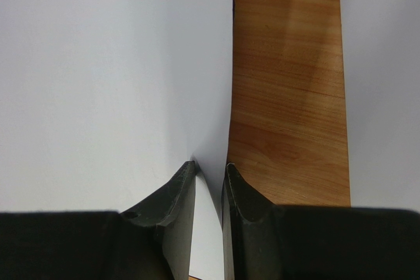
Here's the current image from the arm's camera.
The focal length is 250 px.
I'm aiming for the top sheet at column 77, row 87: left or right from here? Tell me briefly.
I'd say left.
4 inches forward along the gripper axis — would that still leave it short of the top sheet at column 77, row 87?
no
